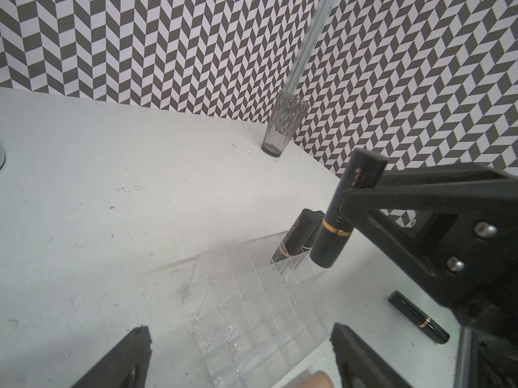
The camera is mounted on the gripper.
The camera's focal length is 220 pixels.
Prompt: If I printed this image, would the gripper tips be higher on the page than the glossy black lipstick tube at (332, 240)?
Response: No.

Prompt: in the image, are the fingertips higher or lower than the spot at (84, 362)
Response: Higher.

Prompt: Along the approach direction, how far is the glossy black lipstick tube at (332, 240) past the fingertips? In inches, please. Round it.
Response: About 3 inches.

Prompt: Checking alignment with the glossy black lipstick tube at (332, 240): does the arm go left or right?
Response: Right.

